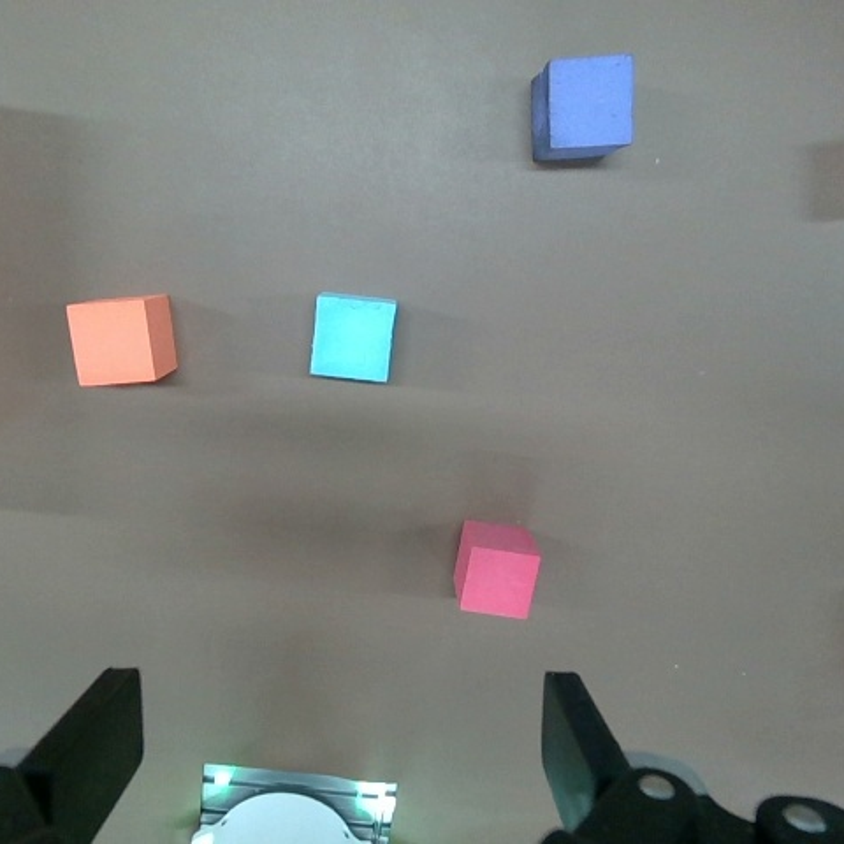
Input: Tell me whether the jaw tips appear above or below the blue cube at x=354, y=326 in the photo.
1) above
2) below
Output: 2)
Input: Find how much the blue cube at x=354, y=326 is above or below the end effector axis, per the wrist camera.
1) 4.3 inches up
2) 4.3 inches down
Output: 1)
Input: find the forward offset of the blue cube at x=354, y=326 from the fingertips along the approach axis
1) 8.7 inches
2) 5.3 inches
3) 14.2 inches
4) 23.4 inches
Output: 3)
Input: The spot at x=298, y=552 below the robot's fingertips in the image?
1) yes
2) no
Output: 2)
